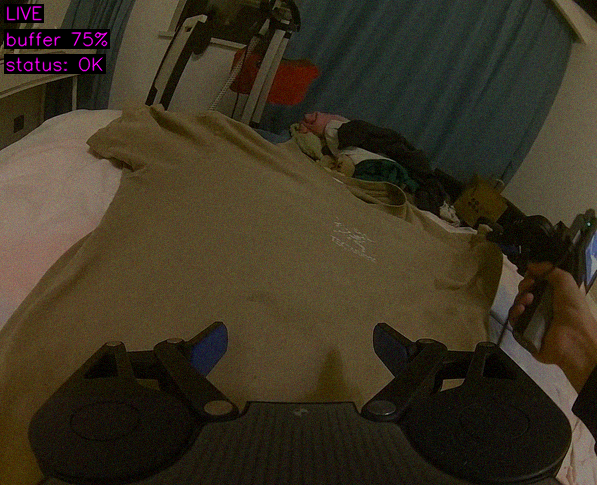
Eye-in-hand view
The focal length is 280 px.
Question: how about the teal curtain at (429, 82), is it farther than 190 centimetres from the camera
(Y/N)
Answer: N

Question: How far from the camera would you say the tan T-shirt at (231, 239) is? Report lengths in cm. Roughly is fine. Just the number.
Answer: 24

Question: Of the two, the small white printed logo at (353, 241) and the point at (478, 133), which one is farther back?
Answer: point at (478, 133)

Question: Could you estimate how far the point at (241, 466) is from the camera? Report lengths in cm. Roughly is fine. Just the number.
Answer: 4

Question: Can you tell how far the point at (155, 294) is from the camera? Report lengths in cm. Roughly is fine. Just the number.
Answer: 17

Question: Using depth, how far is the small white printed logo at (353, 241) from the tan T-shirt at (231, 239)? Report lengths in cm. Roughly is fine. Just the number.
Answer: 14

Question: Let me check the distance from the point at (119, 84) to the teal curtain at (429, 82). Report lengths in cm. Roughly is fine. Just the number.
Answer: 178

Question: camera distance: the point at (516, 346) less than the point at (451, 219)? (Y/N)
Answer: Y

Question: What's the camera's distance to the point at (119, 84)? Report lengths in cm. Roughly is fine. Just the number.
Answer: 112

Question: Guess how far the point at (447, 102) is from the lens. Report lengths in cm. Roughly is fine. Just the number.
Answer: 127

